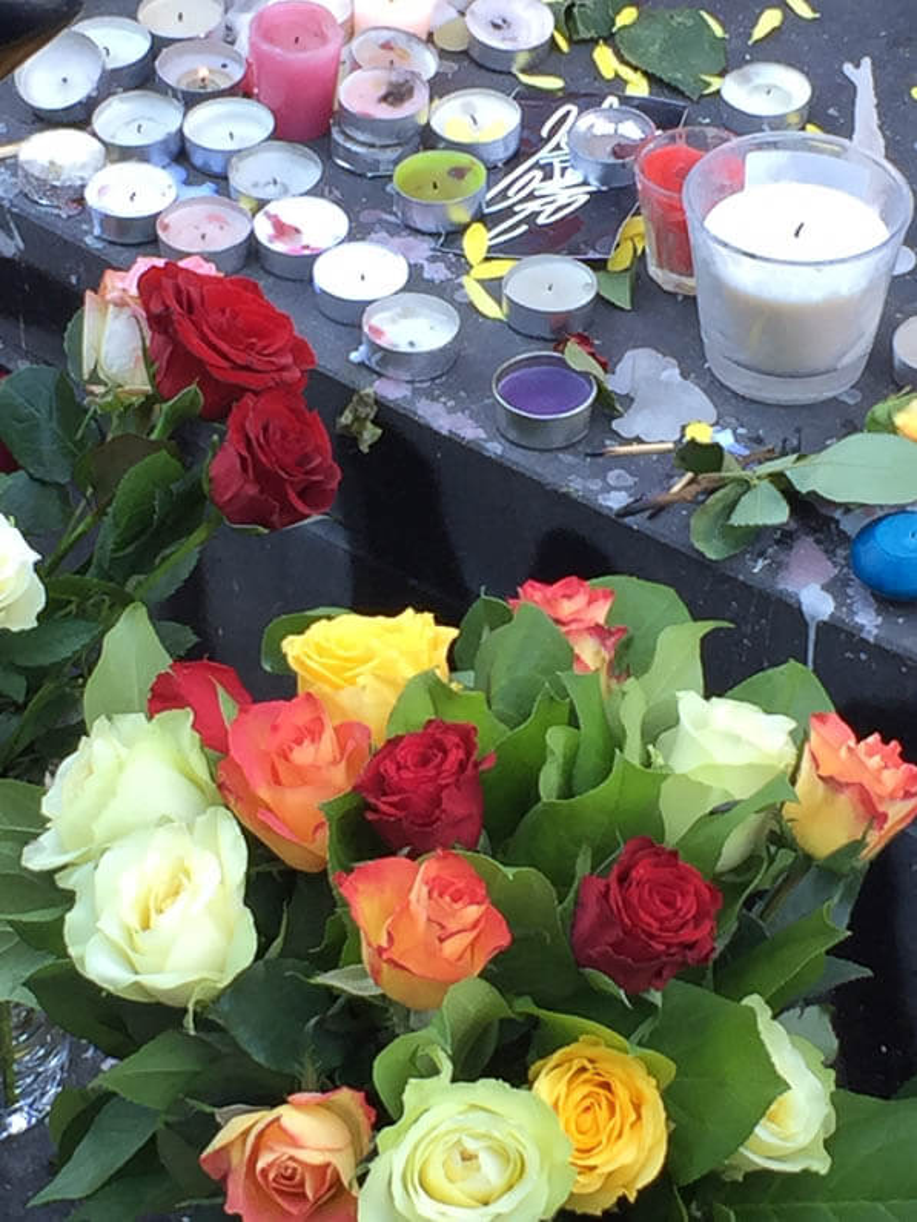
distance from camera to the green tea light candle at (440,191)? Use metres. Approximately 1.122 m.
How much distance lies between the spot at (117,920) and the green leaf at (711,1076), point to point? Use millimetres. Just about 168 mm.
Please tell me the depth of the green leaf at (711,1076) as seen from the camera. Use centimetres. 74.6 cm or so.
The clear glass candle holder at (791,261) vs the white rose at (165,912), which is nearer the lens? It's the white rose.
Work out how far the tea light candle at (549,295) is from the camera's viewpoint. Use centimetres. The camera is 108.1 cm from the tea light candle at (549,295).
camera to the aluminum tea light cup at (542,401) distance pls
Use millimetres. I'd estimate 1044 mm.
